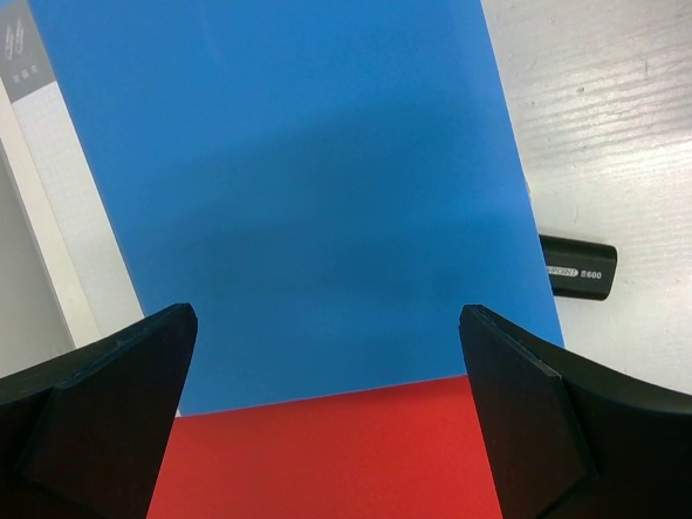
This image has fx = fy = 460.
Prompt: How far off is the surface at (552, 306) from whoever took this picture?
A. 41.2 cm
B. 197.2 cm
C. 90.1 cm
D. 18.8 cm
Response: D

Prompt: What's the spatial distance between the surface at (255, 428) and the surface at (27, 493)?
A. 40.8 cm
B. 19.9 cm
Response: B

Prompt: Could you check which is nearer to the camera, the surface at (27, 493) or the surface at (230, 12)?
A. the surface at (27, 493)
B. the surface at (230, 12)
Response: A

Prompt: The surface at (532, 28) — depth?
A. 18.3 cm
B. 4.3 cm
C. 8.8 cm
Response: A

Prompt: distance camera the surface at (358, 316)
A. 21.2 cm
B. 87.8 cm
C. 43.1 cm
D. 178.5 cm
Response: A

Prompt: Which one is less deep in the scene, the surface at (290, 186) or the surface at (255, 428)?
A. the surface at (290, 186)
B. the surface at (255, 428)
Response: A

